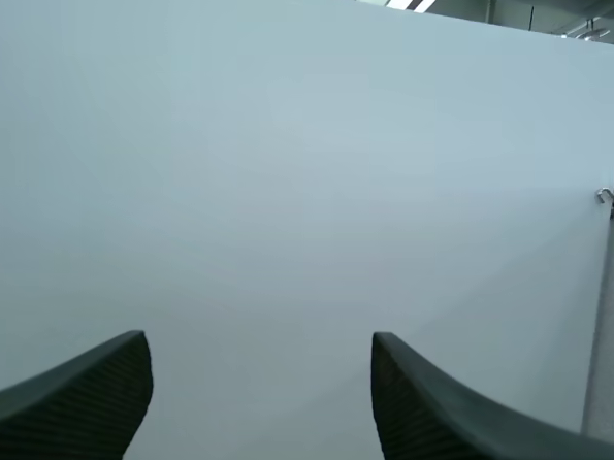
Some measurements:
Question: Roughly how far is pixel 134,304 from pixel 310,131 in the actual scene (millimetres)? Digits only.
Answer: 221

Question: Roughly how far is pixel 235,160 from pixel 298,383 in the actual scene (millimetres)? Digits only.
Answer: 217

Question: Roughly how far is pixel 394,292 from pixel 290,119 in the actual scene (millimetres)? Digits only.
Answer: 191

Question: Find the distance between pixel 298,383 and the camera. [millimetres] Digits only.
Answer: 378

